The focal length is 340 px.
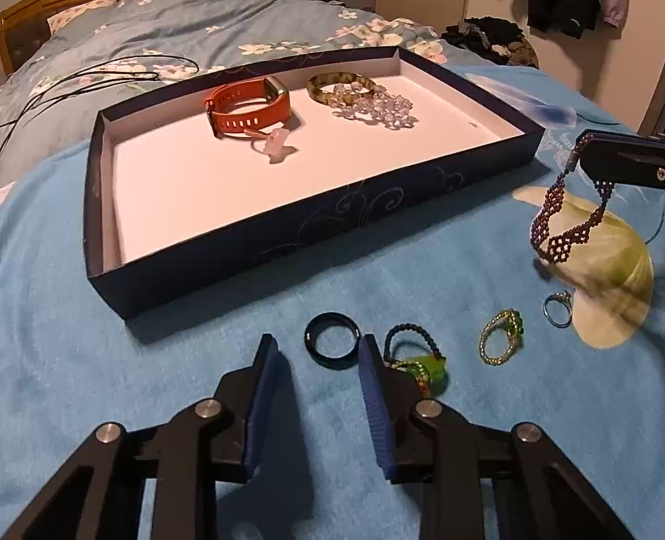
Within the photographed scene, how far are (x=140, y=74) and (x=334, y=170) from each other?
61.7cm

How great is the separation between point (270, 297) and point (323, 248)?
3.6 centimetres

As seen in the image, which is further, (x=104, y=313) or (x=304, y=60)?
(x=304, y=60)

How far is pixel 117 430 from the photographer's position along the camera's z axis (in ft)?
0.206

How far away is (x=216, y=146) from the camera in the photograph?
0.212 metres

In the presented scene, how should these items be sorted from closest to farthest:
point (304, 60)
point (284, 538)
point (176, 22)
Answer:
1. point (284, 538)
2. point (304, 60)
3. point (176, 22)

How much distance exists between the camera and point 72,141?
32.8 centimetres

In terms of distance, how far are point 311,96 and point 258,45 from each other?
0.662 m

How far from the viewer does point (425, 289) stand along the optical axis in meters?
0.150

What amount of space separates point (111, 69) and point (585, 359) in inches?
32.88

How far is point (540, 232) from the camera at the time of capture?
0.477 feet

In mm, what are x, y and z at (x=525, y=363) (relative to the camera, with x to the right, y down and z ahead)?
(86, 42, 128)

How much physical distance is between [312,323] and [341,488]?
0.066 meters

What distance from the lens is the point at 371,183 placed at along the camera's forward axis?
149mm

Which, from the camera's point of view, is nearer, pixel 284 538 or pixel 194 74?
pixel 284 538

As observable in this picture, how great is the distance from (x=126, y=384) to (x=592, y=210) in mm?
306

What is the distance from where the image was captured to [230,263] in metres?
0.141

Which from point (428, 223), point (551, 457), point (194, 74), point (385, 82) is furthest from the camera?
point (194, 74)

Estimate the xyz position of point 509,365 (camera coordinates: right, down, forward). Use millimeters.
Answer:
(77, 42, 128)

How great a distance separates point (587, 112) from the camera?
12.82 inches

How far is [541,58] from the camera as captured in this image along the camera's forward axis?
1.201m

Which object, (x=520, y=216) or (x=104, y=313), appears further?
(x=520, y=216)

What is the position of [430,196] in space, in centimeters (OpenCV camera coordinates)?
(5.6, -4.2, 18.4)
